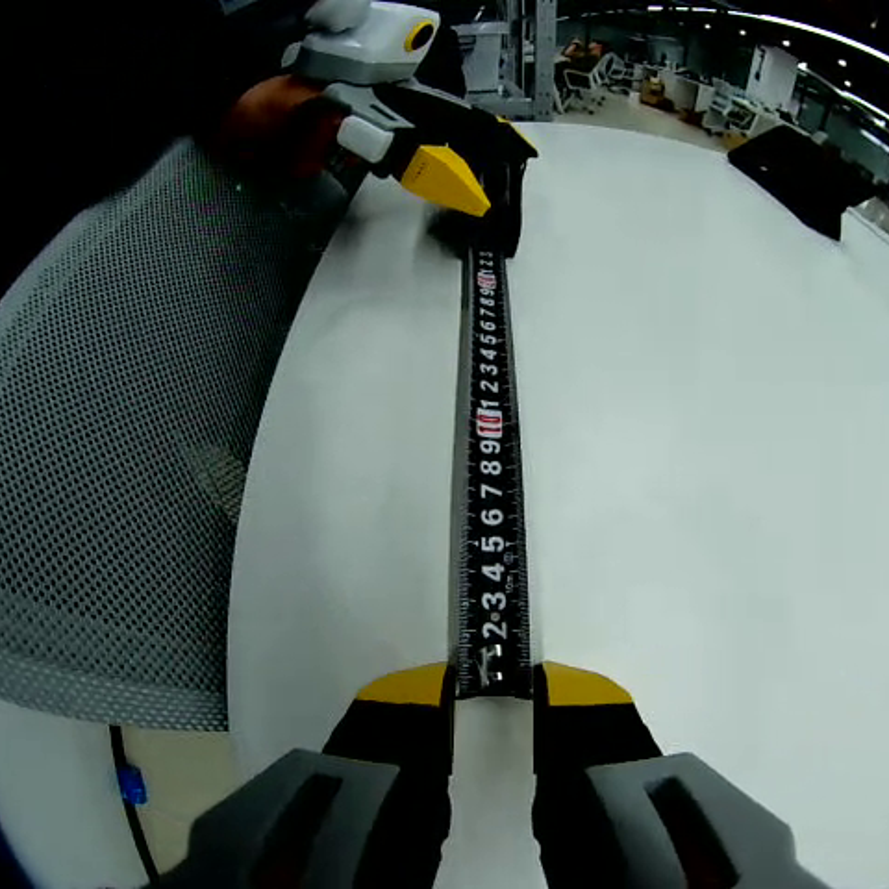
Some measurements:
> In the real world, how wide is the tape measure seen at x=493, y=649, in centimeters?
Approx. 2.2 centimeters.
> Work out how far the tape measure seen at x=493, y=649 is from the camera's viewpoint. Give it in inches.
Approx. 4.3 inches.
